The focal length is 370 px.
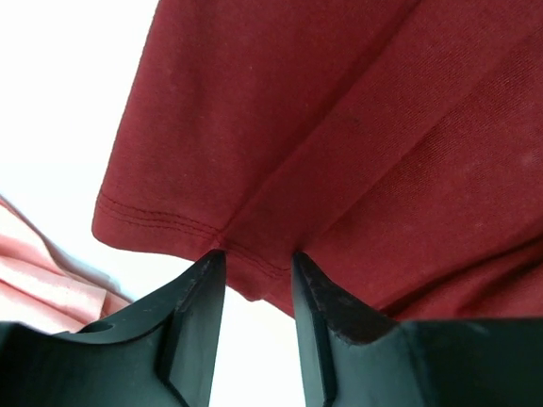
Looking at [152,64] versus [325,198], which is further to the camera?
[325,198]

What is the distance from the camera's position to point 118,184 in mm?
139

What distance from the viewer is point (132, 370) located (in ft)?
0.18

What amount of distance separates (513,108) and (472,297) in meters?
0.07

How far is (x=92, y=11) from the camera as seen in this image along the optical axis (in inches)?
4.97

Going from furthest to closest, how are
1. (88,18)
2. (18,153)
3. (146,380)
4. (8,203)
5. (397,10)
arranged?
(8,203) > (18,153) > (88,18) > (397,10) > (146,380)

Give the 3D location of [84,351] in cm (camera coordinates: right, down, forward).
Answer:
(-2.2, 1.8, 4.3)

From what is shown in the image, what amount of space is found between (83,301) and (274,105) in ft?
0.51

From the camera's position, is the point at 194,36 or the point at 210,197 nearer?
the point at 194,36

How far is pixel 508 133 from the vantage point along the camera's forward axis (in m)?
0.11

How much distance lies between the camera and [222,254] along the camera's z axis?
0.14 m

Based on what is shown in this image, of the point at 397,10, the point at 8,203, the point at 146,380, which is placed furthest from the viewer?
the point at 8,203

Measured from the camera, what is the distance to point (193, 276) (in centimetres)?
10.8

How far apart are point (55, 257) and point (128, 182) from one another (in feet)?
0.37

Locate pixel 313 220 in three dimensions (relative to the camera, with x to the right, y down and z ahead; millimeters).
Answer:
(16, 7, 143)

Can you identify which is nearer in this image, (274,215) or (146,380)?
(146,380)

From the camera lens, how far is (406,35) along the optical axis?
101mm

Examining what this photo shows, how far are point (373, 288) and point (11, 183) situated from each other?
0.19 metres

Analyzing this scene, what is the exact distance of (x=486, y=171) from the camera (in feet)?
0.40

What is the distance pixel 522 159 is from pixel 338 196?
59 millimetres

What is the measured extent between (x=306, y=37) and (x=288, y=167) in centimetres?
4.4

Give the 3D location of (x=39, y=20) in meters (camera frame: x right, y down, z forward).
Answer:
(-0.084, -0.066, 0.133)

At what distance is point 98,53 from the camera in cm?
13.4
